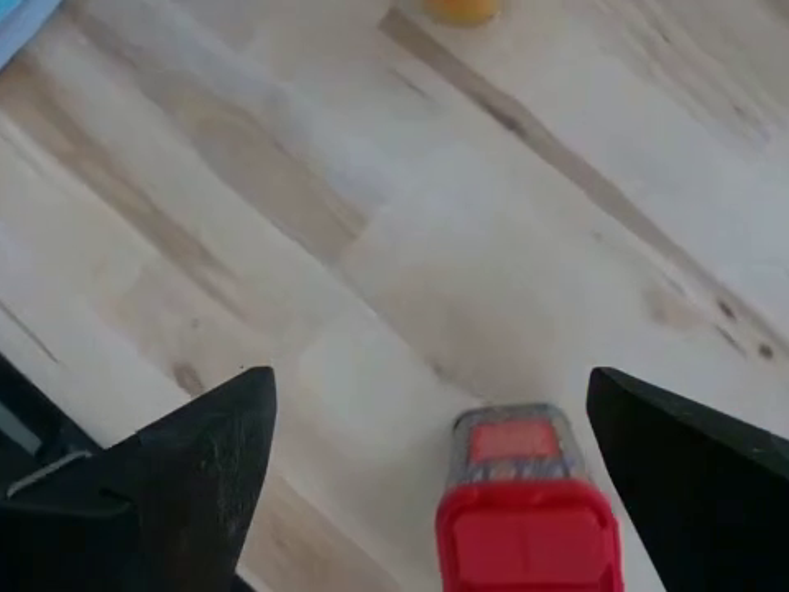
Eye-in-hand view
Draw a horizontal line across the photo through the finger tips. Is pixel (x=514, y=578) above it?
no
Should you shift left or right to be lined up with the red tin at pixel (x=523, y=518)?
right
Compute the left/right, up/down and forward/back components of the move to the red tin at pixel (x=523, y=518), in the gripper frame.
right 0.026 m, down 0.048 m, forward 0.015 m
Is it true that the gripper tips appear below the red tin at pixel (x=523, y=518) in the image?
no
